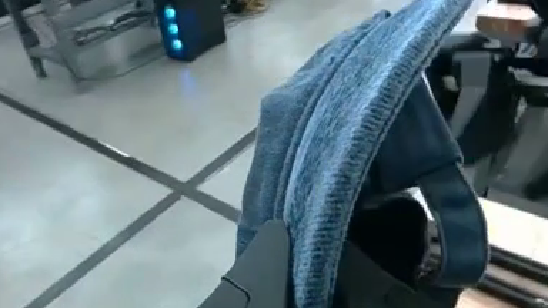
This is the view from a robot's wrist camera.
[request] Which one's nearer, the surface at (288, 40) or the surface at (467, 53)? Use a full sentence.
[reply] In this photo, of the surface at (288, 40) and the surface at (467, 53), the one closer to the camera is the surface at (467, 53).
[request] Depth estimate for the surface at (227, 49), please. Use a full sentence.
[reply] From the viewpoint of this photo, the surface at (227, 49) is 12 ft away.
[request] Which is further into the scene, the surface at (83, 167) or the surface at (537, 273)? Use a full sentence.
[reply] Of the two, the surface at (83, 167) and the surface at (537, 273), the farther is the surface at (83, 167).
[request] What distance is the surface at (183, 297) from the camera at? Use a full sentence.
[reply] Relative to the camera, the surface at (183, 297) sits at a depth of 6 ft.
[request] How far is the surface at (83, 167) from the surface at (288, 40)? Use a full sentence.
[reply] The surface at (83, 167) and the surface at (288, 40) are 6 ft apart.
